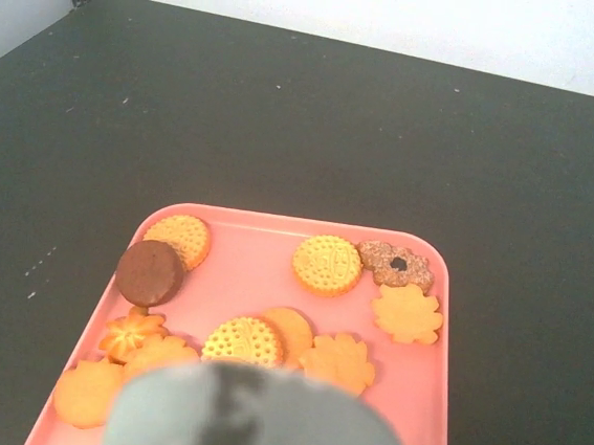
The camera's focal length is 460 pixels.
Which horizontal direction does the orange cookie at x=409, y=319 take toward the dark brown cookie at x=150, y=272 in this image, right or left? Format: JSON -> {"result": "left"}
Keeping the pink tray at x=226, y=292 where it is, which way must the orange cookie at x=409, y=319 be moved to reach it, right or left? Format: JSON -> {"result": "left"}
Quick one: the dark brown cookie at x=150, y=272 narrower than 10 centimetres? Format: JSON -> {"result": true}
